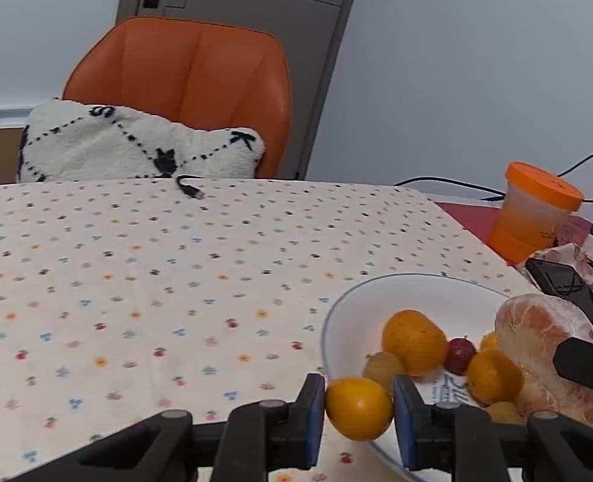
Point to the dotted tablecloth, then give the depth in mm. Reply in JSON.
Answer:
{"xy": [96, 287], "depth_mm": 295}

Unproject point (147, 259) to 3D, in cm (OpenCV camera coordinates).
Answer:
(-11.7, 1.3, 33.8)

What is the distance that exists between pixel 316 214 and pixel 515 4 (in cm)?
92.2

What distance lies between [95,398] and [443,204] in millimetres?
530

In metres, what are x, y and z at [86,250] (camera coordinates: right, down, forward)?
(-0.170, 0.005, 0.330)

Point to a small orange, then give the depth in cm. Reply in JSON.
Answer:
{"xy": [358, 408], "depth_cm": 13.4}

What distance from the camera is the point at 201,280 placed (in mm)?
329

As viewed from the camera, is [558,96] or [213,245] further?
[558,96]

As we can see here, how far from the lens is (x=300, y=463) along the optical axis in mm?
97

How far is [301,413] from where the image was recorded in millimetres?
108

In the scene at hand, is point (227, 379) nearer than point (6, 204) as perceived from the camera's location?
Yes

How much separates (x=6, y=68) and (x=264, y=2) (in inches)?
38.28

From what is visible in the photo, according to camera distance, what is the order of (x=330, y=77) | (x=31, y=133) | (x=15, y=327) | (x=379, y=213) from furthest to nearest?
1. (x=330, y=77)
2. (x=31, y=133)
3. (x=379, y=213)
4. (x=15, y=327)

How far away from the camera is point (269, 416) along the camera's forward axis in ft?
0.335

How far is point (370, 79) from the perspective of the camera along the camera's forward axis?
1.520m

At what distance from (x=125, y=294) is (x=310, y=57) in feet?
5.264

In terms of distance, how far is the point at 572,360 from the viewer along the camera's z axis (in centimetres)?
15.0

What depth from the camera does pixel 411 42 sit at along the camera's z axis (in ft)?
4.324

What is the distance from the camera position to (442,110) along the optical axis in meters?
1.212
